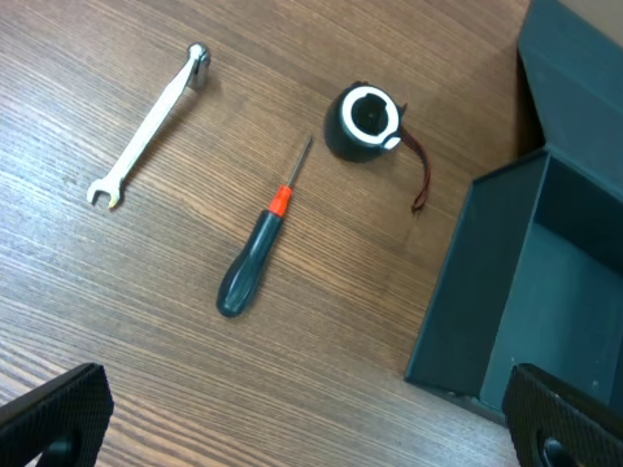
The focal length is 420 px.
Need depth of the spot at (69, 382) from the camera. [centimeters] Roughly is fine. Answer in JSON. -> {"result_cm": 8}
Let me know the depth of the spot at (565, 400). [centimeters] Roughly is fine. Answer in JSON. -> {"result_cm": 7}
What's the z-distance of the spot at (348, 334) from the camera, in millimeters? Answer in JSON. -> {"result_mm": 310}
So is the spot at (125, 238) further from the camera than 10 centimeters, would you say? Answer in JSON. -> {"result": true}
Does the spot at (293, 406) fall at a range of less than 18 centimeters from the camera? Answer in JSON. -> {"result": false}
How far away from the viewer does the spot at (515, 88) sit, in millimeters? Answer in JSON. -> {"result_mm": 403}
